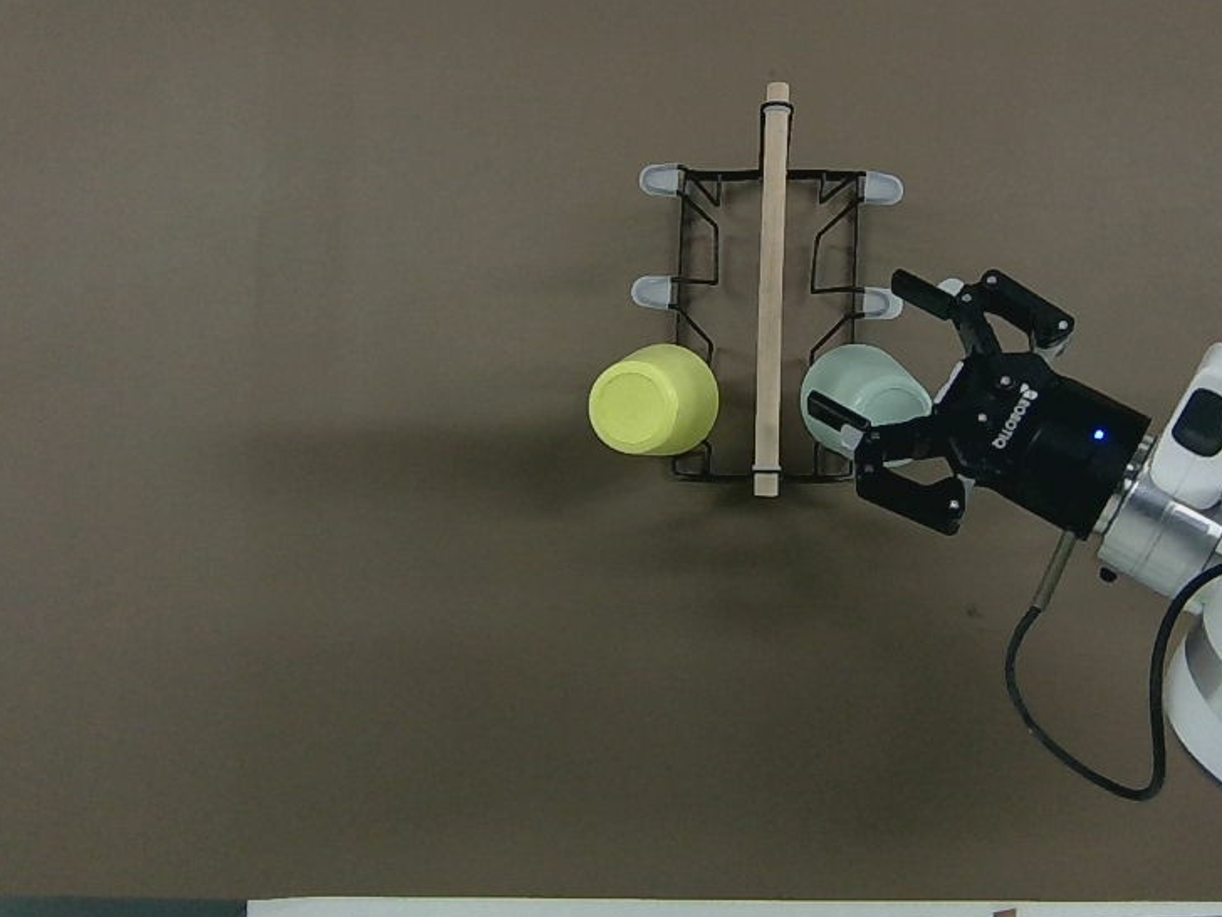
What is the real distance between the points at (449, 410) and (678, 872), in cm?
36.8
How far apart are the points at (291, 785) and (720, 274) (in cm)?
47.5
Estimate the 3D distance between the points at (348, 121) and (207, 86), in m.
0.111
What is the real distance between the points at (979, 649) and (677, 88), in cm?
47.4
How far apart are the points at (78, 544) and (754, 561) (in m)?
0.492
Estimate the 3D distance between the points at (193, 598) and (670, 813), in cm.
37.7
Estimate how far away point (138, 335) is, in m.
0.852
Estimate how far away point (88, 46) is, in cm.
88.1
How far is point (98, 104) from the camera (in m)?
0.878
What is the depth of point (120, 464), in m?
0.843
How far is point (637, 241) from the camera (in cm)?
86.9
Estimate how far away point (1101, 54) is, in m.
0.882
